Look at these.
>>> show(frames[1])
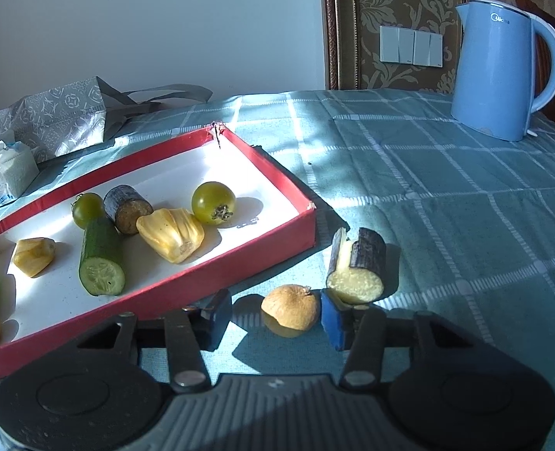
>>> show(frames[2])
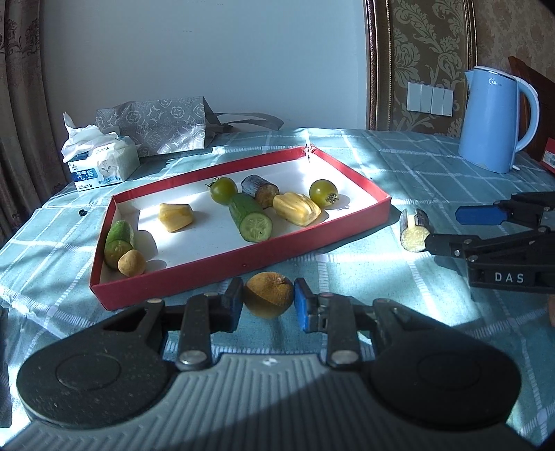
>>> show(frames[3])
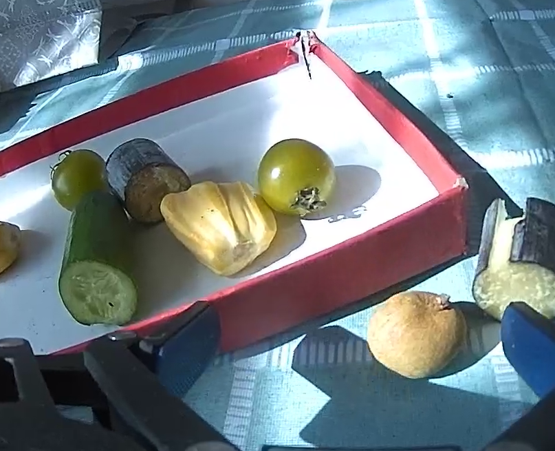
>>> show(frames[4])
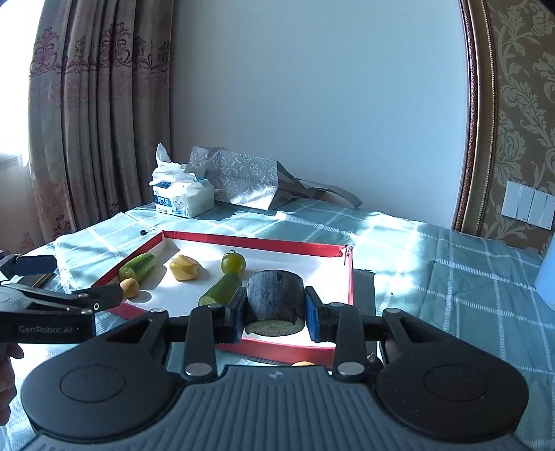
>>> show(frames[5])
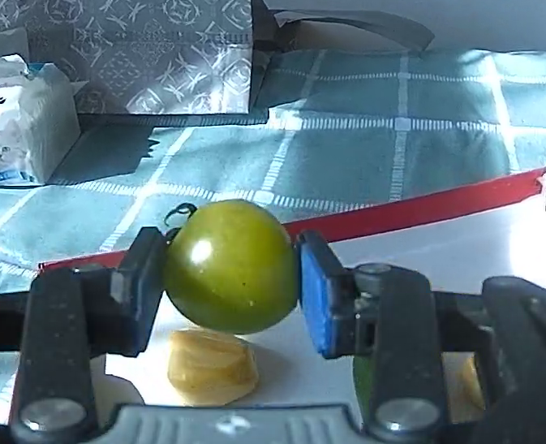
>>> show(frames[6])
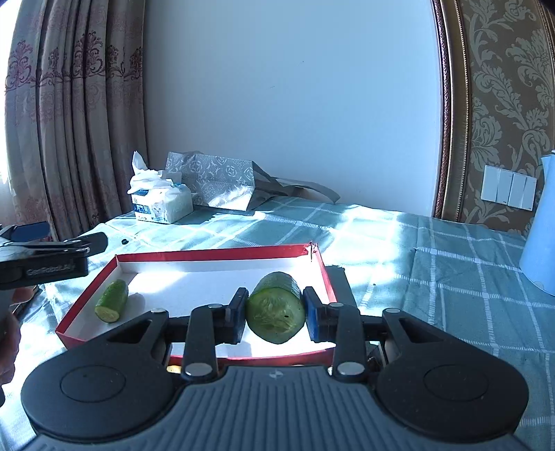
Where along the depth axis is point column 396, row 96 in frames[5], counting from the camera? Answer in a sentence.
The camera is separated from point column 396, row 96 in frames[5] by 20.8 inches.

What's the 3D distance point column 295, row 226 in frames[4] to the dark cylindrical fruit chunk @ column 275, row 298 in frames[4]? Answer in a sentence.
Point column 295, row 226 in frames[4] and the dark cylindrical fruit chunk @ column 275, row 298 in frames[4] sit about 16.3 inches from each other.

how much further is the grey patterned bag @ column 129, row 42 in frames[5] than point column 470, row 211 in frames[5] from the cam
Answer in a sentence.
Compared with point column 470, row 211 in frames[5], the grey patterned bag @ column 129, row 42 in frames[5] is farther from the lens by 5.7 inches.

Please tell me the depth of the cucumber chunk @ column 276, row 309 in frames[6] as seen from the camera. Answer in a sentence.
Measured from the camera, the cucumber chunk @ column 276, row 309 in frames[6] is 4.6 inches away.

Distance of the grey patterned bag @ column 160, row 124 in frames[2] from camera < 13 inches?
Nope

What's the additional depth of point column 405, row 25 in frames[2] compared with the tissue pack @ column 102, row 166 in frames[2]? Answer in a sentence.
From the camera, point column 405, row 25 in frames[2] is more distant than the tissue pack @ column 102, row 166 in frames[2] by 3.7 inches.

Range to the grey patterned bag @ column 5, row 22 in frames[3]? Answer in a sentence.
The scene depth at the grey patterned bag @ column 5, row 22 in frames[3] is 18.4 inches.

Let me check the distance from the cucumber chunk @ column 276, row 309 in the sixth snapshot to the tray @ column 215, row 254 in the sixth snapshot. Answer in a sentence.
Measured point to point, the cucumber chunk @ column 276, row 309 in the sixth snapshot and the tray @ column 215, row 254 in the sixth snapshot are 10.7 inches apart.

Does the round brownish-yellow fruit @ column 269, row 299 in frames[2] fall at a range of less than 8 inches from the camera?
Yep

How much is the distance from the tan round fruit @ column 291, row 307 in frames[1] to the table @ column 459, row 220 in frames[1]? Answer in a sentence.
The tan round fruit @ column 291, row 307 in frames[1] and the table @ column 459, row 220 in frames[1] are 6.8 inches apart.

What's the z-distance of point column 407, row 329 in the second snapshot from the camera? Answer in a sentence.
Looking through the camera, point column 407, row 329 in the second snapshot is about 2.7 inches away.

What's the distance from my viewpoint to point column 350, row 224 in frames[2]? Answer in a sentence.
Point column 350, row 224 in frames[2] sits 9.9 inches from the camera.

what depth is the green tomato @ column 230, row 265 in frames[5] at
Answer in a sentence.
The camera sees the green tomato @ column 230, row 265 in frames[5] at a depth of 5.4 inches.

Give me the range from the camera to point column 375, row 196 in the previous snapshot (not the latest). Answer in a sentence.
Point column 375, row 196 in the previous snapshot (not the latest) sits 16.5 inches from the camera.

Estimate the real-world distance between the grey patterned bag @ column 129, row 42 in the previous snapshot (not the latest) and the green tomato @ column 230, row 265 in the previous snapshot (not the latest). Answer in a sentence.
The grey patterned bag @ column 129, row 42 in the previous snapshot (not the latest) and the green tomato @ column 230, row 265 in the previous snapshot (not the latest) sit about 16.5 inches from each other.

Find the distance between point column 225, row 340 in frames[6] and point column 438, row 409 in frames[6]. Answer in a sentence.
In the real scene, point column 225, row 340 in frames[6] and point column 438, row 409 in frames[6] are separated by 3.1 inches, point to point.

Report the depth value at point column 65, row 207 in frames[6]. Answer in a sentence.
The camera sees point column 65, row 207 in frames[6] at a depth of 31.7 inches.

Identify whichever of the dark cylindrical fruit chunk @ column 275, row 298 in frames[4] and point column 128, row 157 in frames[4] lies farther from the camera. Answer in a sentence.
Ranking the dark cylindrical fruit chunk @ column 275, row 298 in frames[4] and point column 128, row 157 in frames[4] by depth, the farther comes out as point column 128, row 157 in frames[4].

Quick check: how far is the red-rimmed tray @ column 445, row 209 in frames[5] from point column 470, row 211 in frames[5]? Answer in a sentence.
In the real scene, the red-rimmed tray @ column 445, row 209 in frames[5] and point column 470, row 211 in frames[5] are separated by 0.7 inches, point to point.

